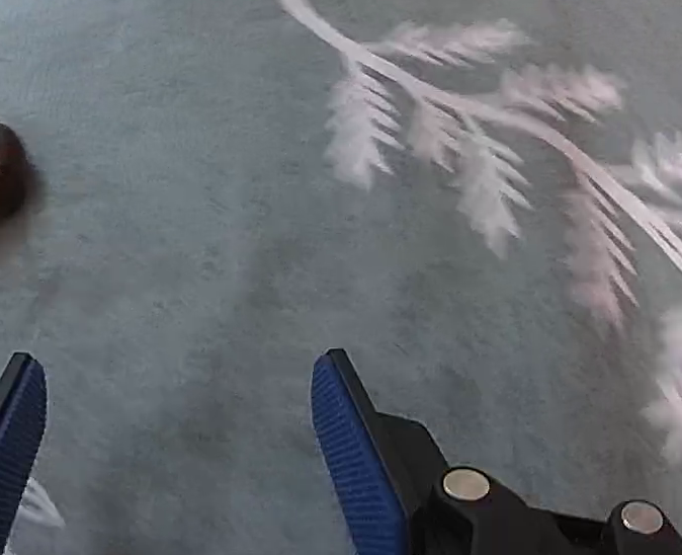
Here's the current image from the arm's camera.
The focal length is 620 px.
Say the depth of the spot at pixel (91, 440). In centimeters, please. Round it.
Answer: Roughly 14 centimeters from the viewpoint.
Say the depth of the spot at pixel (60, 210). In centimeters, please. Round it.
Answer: Roughly 18 centimeters from the viewpoint.
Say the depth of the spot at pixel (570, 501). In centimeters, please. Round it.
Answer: Roughly 12 centimeters from the viewpoint.
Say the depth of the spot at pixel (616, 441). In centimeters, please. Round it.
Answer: Roughly 12 centimeters from the viewpoint.
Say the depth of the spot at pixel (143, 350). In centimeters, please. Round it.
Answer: Roughly 15 centimeters from the viewpoint.
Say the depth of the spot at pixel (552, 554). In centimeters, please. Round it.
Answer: Roughly 8 centimeters from the viewpoint.
